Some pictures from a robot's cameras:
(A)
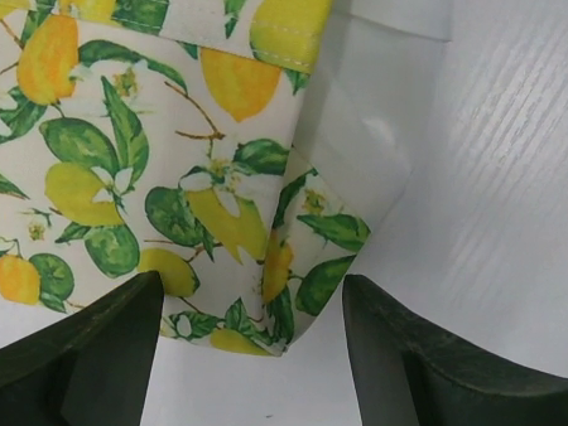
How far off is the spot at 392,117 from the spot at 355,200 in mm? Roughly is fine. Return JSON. {"estimate_mm": 25}
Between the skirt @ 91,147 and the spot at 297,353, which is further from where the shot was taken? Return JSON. {"estimate": "spot at 297,353"}
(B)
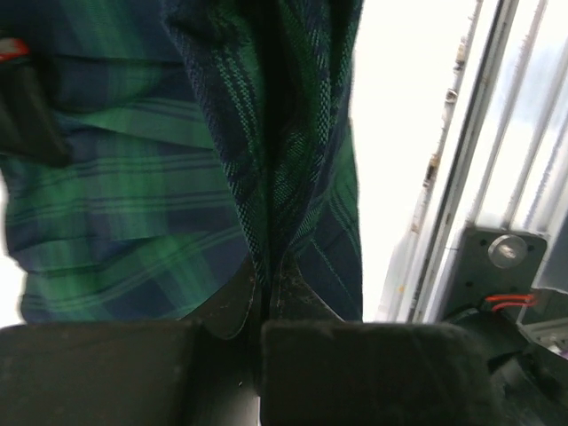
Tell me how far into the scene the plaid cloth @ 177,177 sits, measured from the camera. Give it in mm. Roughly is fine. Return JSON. {"estimate_mm": 261}
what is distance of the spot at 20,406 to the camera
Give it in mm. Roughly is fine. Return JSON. {"estimate_mm": 29}
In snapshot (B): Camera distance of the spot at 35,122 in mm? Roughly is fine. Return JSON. {"estimate_mm": 230}
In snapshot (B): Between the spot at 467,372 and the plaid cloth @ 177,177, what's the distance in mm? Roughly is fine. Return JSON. {"estimate_mm": 254}
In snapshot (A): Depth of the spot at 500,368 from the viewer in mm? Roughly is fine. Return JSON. {"estimate_mm": 76}
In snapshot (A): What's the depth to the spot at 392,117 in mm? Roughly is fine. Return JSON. {"estimate_mm": 138}
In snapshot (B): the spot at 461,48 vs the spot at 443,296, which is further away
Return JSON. {"estimate": "spot at 443,296"}
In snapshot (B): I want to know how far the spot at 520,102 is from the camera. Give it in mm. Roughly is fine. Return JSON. {"estimate_mm": 254}
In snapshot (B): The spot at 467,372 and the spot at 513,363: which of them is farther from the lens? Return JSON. {"estimate": "spot at 513,363"}
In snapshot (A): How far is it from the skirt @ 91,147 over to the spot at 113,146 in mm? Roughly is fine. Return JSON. {"estimate_mm": 7}
